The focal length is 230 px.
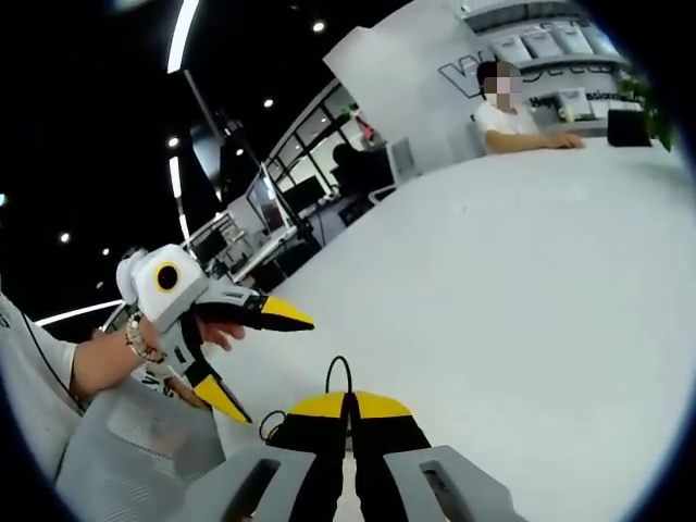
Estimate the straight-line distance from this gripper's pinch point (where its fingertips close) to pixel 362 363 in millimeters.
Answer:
116

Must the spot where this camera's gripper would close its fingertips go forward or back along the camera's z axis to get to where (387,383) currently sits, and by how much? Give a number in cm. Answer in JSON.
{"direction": "forward", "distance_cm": 7.1}

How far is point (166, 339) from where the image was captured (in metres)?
0.16

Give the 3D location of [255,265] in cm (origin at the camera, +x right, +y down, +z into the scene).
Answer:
(-29.2, -3.8, 66.0)

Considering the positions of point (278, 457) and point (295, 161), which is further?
point (295, 161)

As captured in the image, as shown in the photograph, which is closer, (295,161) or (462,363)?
(462,363)

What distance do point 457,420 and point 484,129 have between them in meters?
1.12

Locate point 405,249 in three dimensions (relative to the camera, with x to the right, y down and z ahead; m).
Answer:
(0.102, -0.054, 0.419)

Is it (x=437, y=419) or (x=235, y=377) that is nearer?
(x=437, y=419)

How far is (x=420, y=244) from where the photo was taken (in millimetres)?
403

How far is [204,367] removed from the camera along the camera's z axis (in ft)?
0.51

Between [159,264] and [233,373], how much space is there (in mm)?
291

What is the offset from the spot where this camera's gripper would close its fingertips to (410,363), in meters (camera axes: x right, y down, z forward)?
(0.053, 0.019, 0.076)

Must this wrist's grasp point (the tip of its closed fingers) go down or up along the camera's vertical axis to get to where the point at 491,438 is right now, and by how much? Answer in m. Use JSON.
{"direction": "down", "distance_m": 0.044}

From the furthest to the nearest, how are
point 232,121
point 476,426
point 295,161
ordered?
point 295,161
point 232,121
point 476,426

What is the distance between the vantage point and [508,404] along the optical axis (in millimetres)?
115

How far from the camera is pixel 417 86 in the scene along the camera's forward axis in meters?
1.59

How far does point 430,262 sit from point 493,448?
273 millimetres

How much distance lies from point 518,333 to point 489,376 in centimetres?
4.8

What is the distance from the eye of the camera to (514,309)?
176mm

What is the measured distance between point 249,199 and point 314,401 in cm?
599.0

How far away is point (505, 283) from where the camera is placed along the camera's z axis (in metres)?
0.21

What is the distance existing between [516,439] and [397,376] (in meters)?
0.12

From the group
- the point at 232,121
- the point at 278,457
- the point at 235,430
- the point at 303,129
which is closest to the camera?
the point at 278,457

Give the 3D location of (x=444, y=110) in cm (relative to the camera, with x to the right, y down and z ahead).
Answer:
(90.6, -162.7, 164.8)

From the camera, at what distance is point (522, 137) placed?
55.5cm

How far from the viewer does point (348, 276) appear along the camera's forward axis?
0.46m
